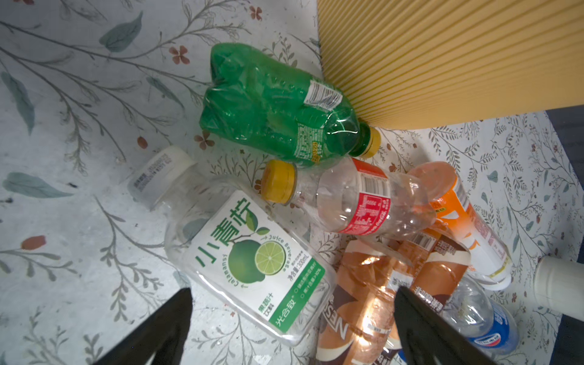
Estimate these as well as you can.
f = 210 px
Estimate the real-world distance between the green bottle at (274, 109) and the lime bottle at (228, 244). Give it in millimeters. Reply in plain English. The Euclidean distance from the green bottle at (274, 109) to the lime bottle at (228, 244) measures 92 mm.
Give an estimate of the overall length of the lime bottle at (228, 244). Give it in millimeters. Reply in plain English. Measured along its longest side, the lime bottle at (228, 244) is about 156 mm.
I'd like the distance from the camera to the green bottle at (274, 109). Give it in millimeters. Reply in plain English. The estimated depth of the green bottle at (274, 109) from the camera is 147 mm.
